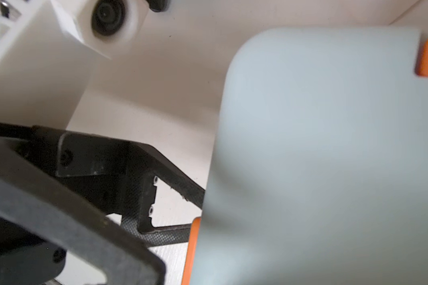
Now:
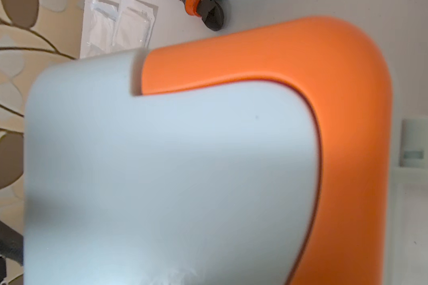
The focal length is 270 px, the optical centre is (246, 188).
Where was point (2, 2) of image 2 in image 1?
out of view
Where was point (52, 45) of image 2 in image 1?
out of view
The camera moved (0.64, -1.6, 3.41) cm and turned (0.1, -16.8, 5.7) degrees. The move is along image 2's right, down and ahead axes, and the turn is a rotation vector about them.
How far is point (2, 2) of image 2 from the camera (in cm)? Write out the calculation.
In image 1: out of view, so can't triangulate
Depth ~ 49.4 cm
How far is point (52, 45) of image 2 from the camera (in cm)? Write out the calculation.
In image 1: out of view, so can't triangulate
Depth ~ 56.3 cm
